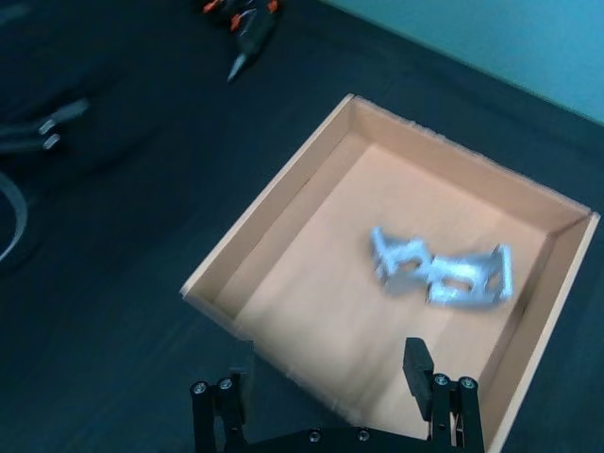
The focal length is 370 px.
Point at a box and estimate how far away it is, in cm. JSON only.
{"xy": [288, 280], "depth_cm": 27.6}
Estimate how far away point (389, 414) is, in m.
0.23
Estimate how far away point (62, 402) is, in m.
0.24
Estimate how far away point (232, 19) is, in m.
0.38
